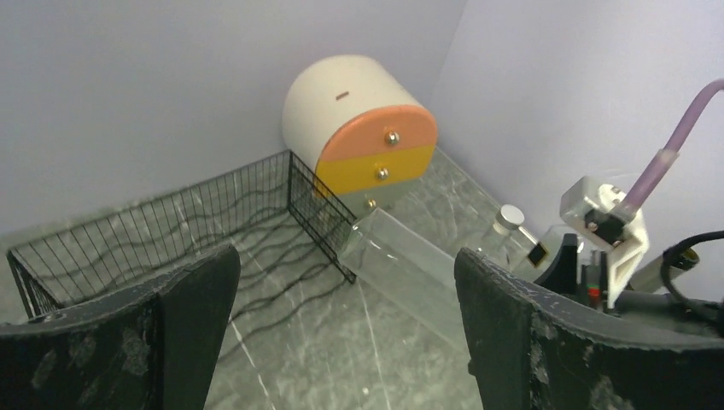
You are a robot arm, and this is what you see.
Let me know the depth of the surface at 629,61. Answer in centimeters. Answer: Roughly 59.2 centimetres from the viewpoint.
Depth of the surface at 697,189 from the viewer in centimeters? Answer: It's about 57.2 centimetres away.
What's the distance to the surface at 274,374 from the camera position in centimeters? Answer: Roughly 50.7 centimetres from the viewpoint.
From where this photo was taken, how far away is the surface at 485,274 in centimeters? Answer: The camera is 11.5 centimetres from the surface at 485,274.
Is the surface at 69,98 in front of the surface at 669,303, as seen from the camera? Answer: No
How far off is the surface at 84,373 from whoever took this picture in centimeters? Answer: 6.3 centimetres.
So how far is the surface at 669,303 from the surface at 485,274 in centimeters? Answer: roughly 22.3 centimetres
